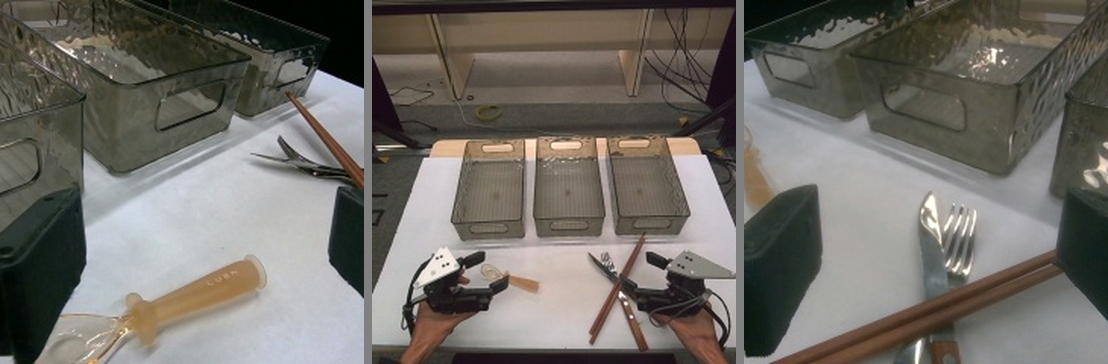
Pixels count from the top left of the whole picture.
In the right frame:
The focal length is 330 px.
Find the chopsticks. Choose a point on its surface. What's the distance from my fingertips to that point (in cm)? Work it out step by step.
Where the fingertips would meet: pixel (934, 207), depth ≈ 11.2 cm
Chopsticks: pixel (952, 308), depth ≈ 16.9 cm
Forward = object depth - fingertip depth = 16.9 - 11.2 = 5.7 cm
Right of the fingertips ≈ 1.4 cm
Down from the fingertips ≈ 5.6 cm
Distance = sqrt(forward^2 + right^2 + down^2) = sqrt(5.7^2 + 1.4^2 + 5.6^2) = 8.1 cm
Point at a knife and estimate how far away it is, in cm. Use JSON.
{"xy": [932, 248], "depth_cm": 20.6}
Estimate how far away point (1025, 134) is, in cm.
25.1
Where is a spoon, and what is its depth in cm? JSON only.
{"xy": [746, 170], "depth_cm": 29.5}
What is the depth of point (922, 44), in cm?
35.6
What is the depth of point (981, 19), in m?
0.429
